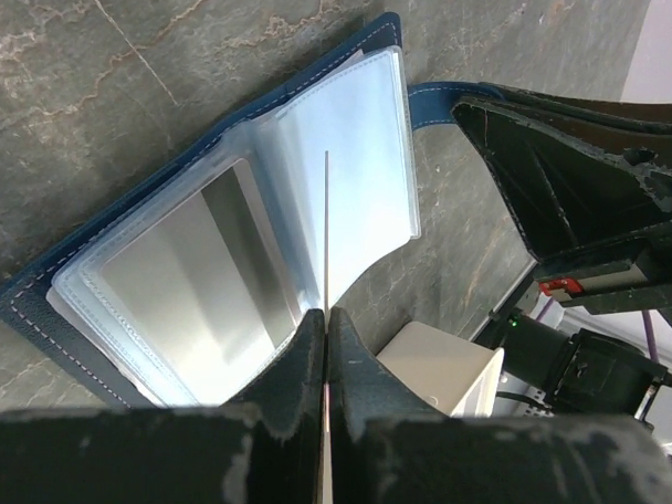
Q1. From the camera's viewpoint, is the spot at x=529, y=140 closer in than the spot at x=212, y=286? Return JSON.
A1. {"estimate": false}

Q2. Checking: how far is the spot at x=517, y=369 from my camera right now? [cm] Return JSON.
A2. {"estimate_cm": 46.6}

Q3. How far is the spot at x=104, y=358 from me, looking through this camera? [cm] Return JSON.
A3. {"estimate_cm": 13.8}

Q4. Estimate how far the spot at x=529, y=140 lies from the spot at x=340, y=207 in the physical scene. [cm] Return JSON.
A4. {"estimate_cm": 8.2}

Q5. Can you measure the spot at x=187, y=265 to the spot at x=104, y=358? [cm] Return JSON.
A5. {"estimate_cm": 3.6}

